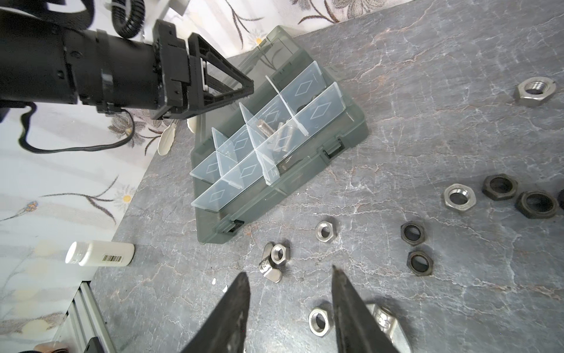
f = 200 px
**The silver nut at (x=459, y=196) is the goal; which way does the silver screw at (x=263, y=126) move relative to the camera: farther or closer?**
Closer

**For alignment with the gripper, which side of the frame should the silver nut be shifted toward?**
Left

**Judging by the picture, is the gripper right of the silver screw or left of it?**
Right

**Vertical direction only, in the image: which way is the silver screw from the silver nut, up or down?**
Up

